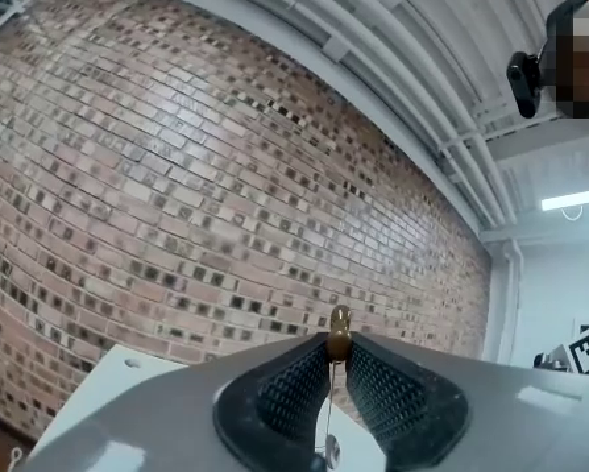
depth from camera for pixel x=402, y=99
[centimeters]
106.9 centimetres
How much distance separates the camera from pixel x=306, y=212? [centimeters]
92.9 centimetres
How much distance separates the camera from pixel x=320, y=223? [centimeters]
95.7 centimetres
If you measured from the camera, would pixel x=265, y=198 or pixel x=376, y=306 be closer?
Pixel x=265, y=198
In this picture, how far from the camera is pixel x=398, y=86? [centimeters]
102.7 centimetres
Compute the norm of the vector from pixel x=273, y=274 to pixel x=320, y=223. [centimeters]
33.6 centimetres
